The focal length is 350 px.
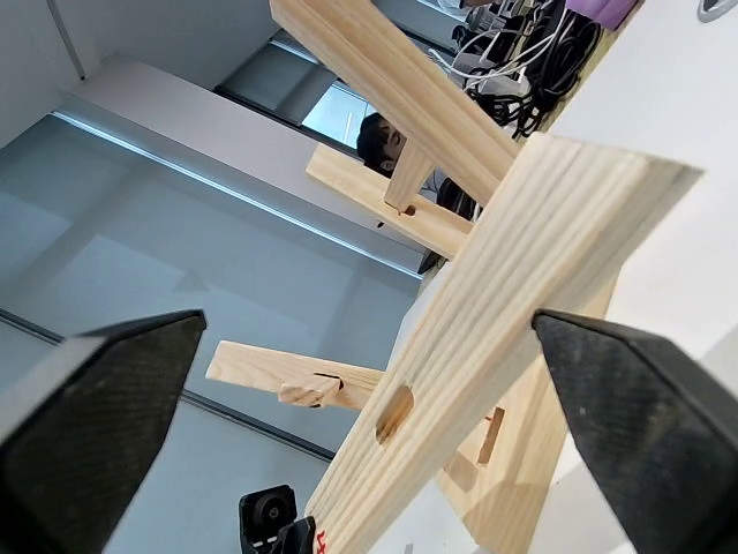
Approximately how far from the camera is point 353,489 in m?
0.16

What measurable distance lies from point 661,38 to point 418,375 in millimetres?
320

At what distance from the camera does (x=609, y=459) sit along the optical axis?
0.208 feet

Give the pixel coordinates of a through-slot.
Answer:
(396, 412)

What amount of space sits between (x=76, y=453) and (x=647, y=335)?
9.7cm

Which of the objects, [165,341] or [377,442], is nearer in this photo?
[165,341]

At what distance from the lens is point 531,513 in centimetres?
17.9

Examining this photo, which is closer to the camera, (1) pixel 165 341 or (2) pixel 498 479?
(1) pixel 165 341

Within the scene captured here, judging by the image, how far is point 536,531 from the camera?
176 millimetres

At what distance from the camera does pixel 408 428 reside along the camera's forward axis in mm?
134

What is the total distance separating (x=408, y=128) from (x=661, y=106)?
0.548 ft

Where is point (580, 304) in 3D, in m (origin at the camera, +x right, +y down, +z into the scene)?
(0.056, 0.002, 0.093)

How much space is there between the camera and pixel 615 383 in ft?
0.20

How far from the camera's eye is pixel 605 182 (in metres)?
0.08

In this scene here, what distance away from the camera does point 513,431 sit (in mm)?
192

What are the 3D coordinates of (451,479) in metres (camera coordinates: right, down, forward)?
(0.055, 0.122, 0.234)

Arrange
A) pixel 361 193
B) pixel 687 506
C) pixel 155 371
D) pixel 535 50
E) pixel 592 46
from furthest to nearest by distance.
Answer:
pixel 535 50
pixel 592 46
pixel 361 193
pixel 155 371
pixel 687 506

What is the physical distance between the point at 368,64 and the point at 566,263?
16.2 centimetres
